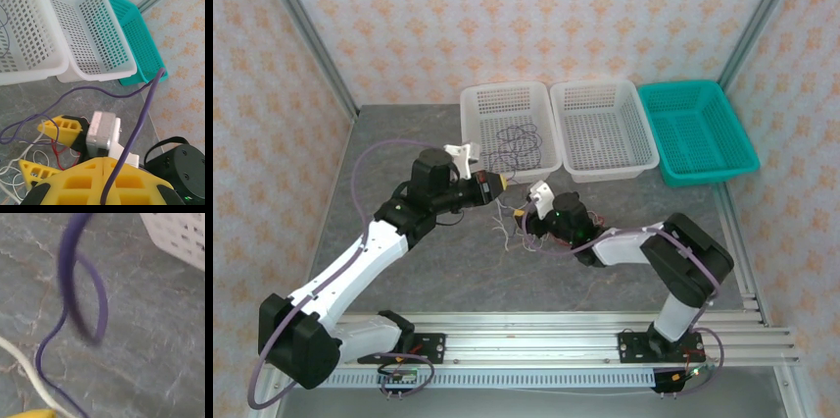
[request] how far away is point <131, 230> from the camera in this shot
Tell me briefly.
[reply] The camera is separated from point <131, 230> by 10.9 in.
[request] Is point <169, 299> less than 20 in out from the lens? Return a boolean.
[reply] True
[request] Report the depth value at point <160, 226>. Tell me briefly.
[reply] The estimated depth of point <160, 226> from the camera is 8.8 in.
[request] Find the distance between point <57, 249> and the camera. Tell me briefly.
[reply] The camera is separated from point <57, 249> by 10.8 in.
[request] What's the depth to point <178, 408>? Tell me briefly.
[reply] The range from the camera to point <178, 408> is 7.5 in.
